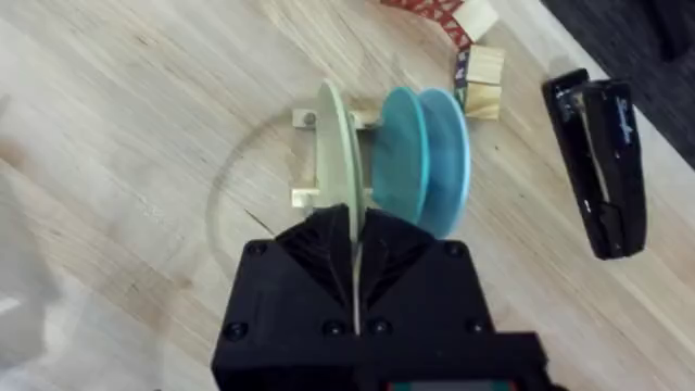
[request] The turquoise plate at (401, 158) and the rack: which is further from the camera?
[reply] The rack.
[request] Tell me how long the black stapler is, end to end.
[reply] 17.5 centimetres.
[request] Does the black stapler measure wider than 11 centimetres across?
[reply] No.
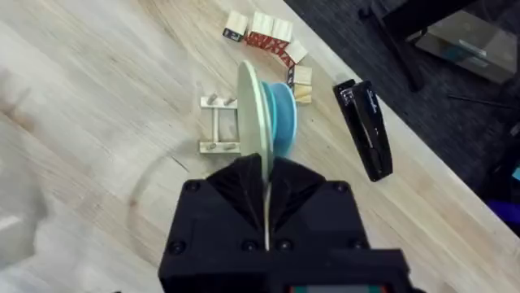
[request] The black stapler and the worktop: which is further from the camera?
[reply] The black stapler.
